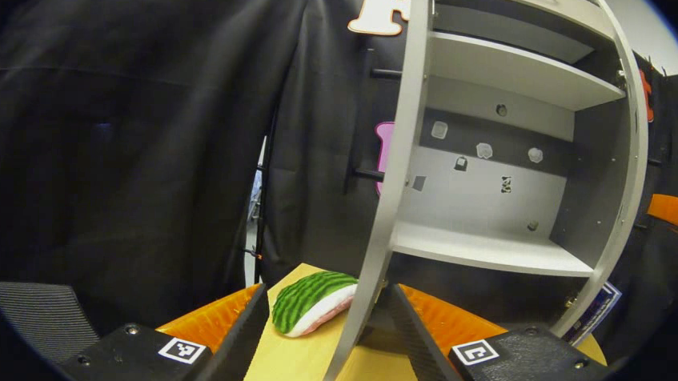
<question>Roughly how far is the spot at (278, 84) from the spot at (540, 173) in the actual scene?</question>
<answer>Straight line: 82.7 cm.</answer>
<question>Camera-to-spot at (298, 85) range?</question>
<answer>I'd estimate 75.9 cm.</answer>
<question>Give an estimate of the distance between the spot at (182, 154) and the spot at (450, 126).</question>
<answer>Close to 65.3 cm.</answer>
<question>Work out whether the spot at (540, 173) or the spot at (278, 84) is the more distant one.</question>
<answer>The spot at (278, 84), by depth.</answer>
